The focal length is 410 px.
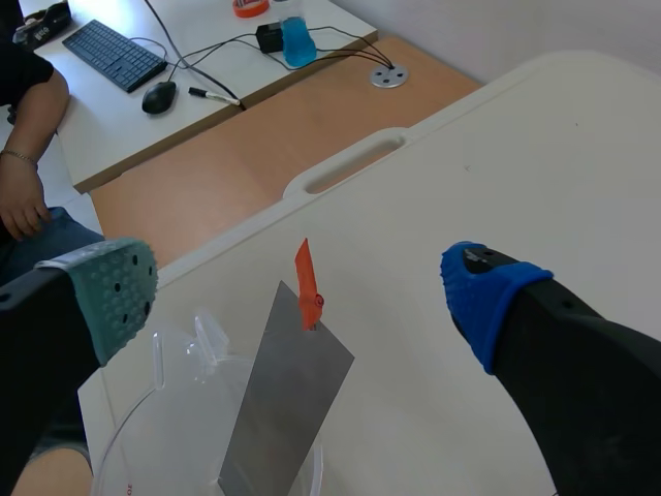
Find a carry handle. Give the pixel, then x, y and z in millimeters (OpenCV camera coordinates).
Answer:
[357,160], at (19, -78, 370)

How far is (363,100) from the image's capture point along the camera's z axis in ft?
2.475

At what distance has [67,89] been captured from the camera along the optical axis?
0.898 metres

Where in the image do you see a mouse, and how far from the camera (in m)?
(161, 97), 0.817 m

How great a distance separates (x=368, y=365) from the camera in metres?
0.258

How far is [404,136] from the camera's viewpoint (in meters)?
0.364

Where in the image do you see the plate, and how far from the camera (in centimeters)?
(283,398), 16.4 centimeters

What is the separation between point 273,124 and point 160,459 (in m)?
0.624

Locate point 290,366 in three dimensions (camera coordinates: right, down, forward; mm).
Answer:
(-18, 47, 158)

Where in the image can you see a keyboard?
(113, 47)

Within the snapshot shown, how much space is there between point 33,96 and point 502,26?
91.0 centimetres

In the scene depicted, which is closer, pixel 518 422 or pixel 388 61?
pixel 518 422

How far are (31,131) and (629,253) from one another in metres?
1.003

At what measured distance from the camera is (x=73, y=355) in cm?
9.0

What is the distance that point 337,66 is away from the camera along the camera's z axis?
2.712 ft

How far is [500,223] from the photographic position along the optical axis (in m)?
0.300

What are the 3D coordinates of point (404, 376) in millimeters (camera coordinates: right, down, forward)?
(42, 81, 250)

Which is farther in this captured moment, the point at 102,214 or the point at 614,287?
the point at 102,214

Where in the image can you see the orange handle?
(305,280)

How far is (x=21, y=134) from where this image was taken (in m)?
0.794

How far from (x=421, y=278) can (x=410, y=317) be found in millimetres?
31

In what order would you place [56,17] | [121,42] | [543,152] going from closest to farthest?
[543,152] → [121,42] → [56,17]
